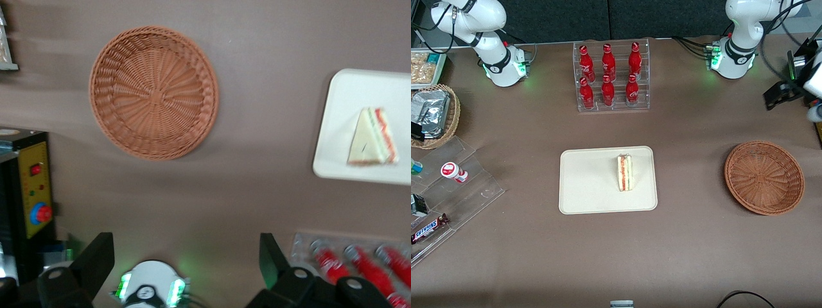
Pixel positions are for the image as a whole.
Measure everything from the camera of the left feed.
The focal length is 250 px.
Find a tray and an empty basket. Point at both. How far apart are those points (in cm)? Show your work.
Tray: at (340, 115), depth ≈ 60.6 cm
Empty basket: at (154, 93), depth ≈ 59.5 cm
Offset across the image ≈ 45.3 cm
Depth offset = 60.6 - 59.5 = 1.1 cm
Straight-line distance = √(offset across the image² + depth offset²) = √(45.3² + 1.1²) = 45.3 cm
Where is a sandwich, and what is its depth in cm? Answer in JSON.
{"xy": [373, 136], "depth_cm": 57.6}
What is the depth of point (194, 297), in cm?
78.7
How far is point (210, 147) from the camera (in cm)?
64.2
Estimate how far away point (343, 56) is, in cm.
56.8
